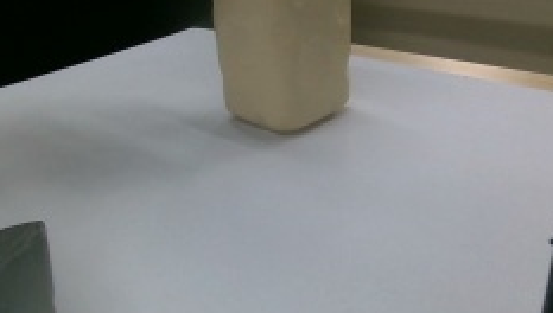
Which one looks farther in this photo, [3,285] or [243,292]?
[243,292]

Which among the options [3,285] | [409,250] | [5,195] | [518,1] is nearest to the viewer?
[3,285]

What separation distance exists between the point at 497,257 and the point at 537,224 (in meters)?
0.038

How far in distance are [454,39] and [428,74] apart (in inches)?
46.00

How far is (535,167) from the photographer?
32.2cm

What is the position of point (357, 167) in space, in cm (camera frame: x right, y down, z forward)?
(5.2, 0.8, 33.8)

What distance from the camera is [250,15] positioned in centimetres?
35.7

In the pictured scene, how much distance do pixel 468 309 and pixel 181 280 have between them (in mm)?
132

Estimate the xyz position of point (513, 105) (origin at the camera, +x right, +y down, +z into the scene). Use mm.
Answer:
(180, -38, 406)

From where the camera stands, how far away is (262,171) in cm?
34.1

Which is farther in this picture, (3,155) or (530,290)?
(3,155)

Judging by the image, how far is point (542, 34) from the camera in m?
1.402

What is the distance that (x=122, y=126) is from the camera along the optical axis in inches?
16.85

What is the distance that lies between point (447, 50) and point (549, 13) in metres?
0.283

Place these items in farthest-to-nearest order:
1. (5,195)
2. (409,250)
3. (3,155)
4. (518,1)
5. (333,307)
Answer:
(518,1), (3,155), (5,195), (409,250), (333,307)

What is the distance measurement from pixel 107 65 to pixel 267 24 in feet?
1.016

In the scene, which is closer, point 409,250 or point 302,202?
point 409,250

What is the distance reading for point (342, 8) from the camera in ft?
1.235

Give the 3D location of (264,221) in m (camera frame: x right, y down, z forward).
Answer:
(-0.007, 0.037, 0.289)

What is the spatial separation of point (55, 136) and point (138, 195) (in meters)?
0.142

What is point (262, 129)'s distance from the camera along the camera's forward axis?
403mm

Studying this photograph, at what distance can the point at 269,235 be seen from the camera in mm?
277

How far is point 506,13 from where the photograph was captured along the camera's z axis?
144.0 cm
